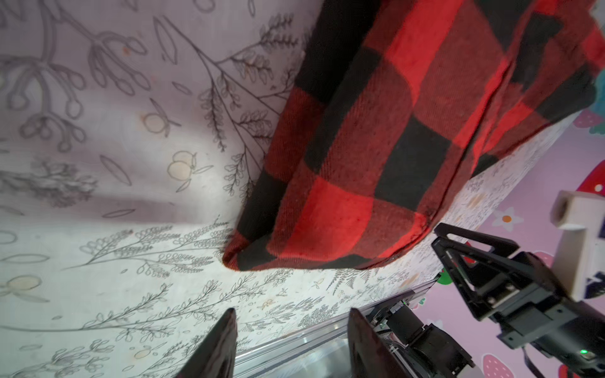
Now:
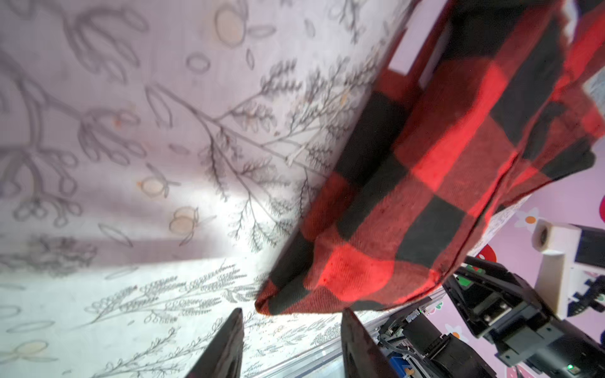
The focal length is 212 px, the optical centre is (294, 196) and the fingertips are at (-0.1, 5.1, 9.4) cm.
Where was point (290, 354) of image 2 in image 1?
[278, 334]
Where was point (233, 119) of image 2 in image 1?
[233, 65]
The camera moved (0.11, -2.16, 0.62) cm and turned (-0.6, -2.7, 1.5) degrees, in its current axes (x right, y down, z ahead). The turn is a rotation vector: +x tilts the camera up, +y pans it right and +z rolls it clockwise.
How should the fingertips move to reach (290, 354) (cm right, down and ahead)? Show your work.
Same point in image 1: (278, 334)
Lens distortion: small
Without the rotation = (278, 334) rotated by (0.6, 2.7, -1.5) degrees = (292, 331)
Parallax in y = 331 - 354 = -23 px
Pixels from centre = 331 - 196 = 135 px
Depth = (focal length × move down - pixels from centre × move ahead) / parallax = (212 × (-2.16) - 135 × 0.62) / (-23) = (-457.92 - 83.7) / (-23) = -541.62 / (-23) = 23.5 cm
Right of the camera ≈ -0.4 cm
Down from the camera ≈ 16.4 cm
Offset = (right, down, depth) - fingertips = (-0.4, 16.4, 23.5) - (-0.1, 5.1, 9.4) = (-0.3, 11.3, 14.1) cm
Would closing now pinch that exact spot? no
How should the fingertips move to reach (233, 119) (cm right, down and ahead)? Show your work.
Same point in image 1: (233, 65)
Lens distortion: small
Without the rotation = (233, 65) rotated by (0.6, 2.7, -1.5) degrees = (240, 65)
Parallax in y = 65 - 119 = -54 px
Pixels from centre = 65 - 196 = -131 px
Depth = (focal length × move down - pixels from centre × move ahead) / parallax = (212 × (-2.16) - (-131) × 0.62) / (-54) = (-457.92 - (-81.22)) / (-54) = -376.7 / (-54) = 7.0 cm
Right of the camera = (x - centre x) × depth / focal length = (233 - 294) × 7.0 / 212 = -2.0 cm
Down from the camera = (y - centre y) × depth / focal length = (119 - 196) × 7.0 / 212 = -2.5 cm
Offset = (right, down, depth) - fingertips = (-2.0, -2.5, 7.0) - (-0.1, 5.1, 9.4) = (-1.9, -7.6, -2.4) cm
Would closing now pinch that exact spot? no
